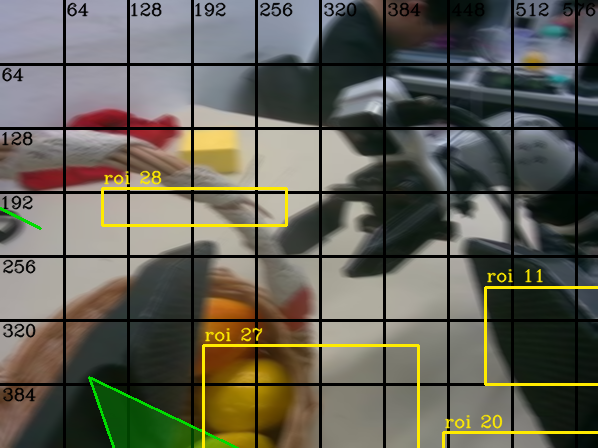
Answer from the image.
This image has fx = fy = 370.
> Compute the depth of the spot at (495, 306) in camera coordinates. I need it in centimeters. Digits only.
8.8
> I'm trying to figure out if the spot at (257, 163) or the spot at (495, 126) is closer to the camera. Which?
spot at (495, 126)
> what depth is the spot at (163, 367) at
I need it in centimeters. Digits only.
6.6
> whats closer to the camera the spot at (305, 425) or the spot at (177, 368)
spot at (177, 368)
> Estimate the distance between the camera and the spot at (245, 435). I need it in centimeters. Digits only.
22.2
